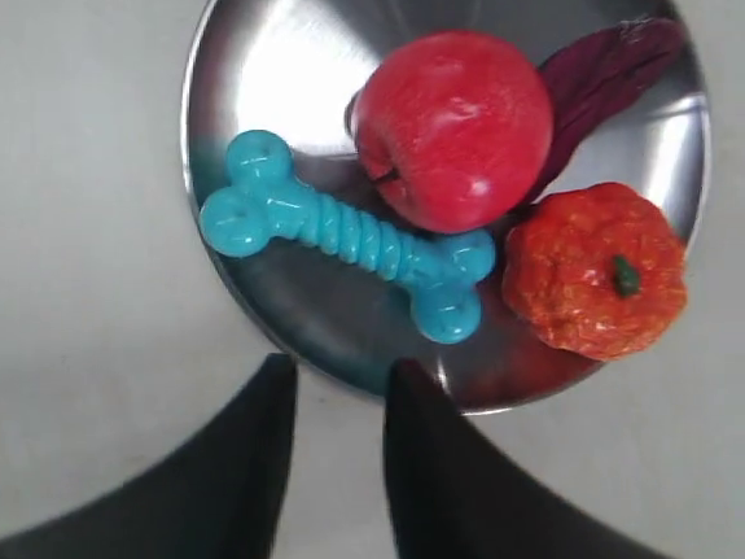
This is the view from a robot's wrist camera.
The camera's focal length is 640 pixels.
Query: Measure the width of the orange mandarin-like toy from the image. In millimeters, please.
Result: 80 millimeters.
Query: The turquoise bone and the apple: which is further from the camera?
Result: The turquoise bone.
Query: Say how far the silver plate at pixel column 266, row 36 is from the apple at pixel column 454, row 127. In millimeters, please.
Result: 112 millimeters.
